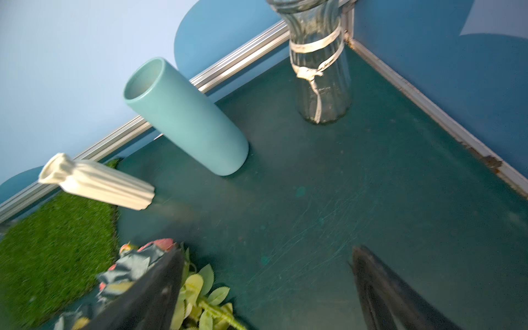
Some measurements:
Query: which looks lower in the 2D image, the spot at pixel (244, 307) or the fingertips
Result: the spot at pixel (244, 307)
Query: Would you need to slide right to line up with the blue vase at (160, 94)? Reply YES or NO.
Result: NO
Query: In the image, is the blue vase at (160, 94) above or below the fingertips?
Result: above
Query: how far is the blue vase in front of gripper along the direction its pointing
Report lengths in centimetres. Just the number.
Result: 17.5
